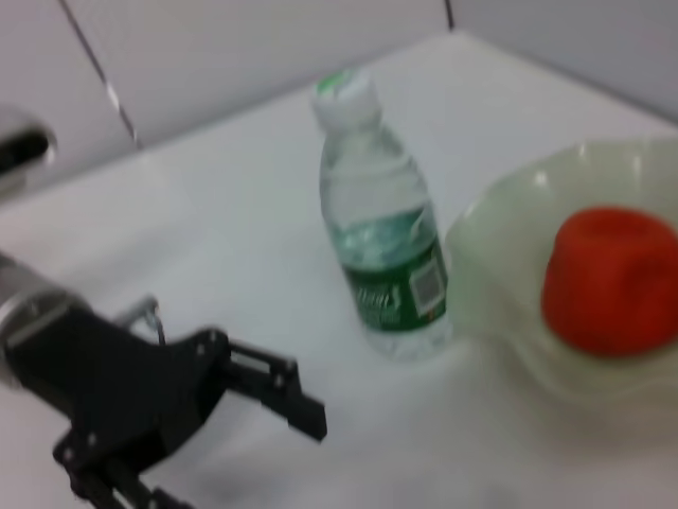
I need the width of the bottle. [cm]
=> 5.7 cm.
